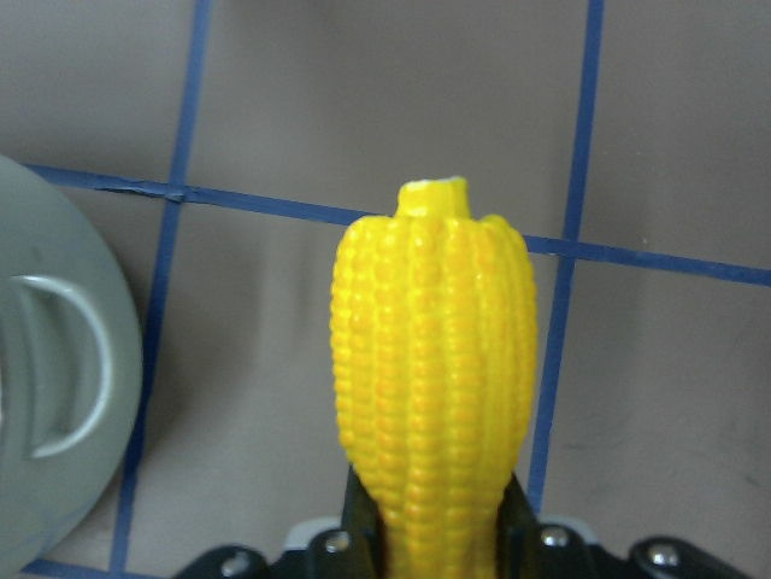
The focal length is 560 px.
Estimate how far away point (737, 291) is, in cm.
33.9
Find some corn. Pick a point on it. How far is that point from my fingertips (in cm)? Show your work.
Where the fingertips would meet: pixel (429, 493), depth ≈ 16.0 cm
Corn: pixel (431, 326), depth ≈ 12.4 cm
Ahead = object depth - fingertip depth = 12.4 - 16.0 = -3.6 cm
Right of the fingertips ≈ -0.2 cm
Down from the fingertips ≈ -5.0 cm
Distance = sqrt(ahead^2 + right^2 + down^2) = sqrt((-3.6)^2 + (-0.2)^2 + (-5.0)^2) = 6.2 cm
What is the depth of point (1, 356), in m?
0.206
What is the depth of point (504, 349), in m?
0.128
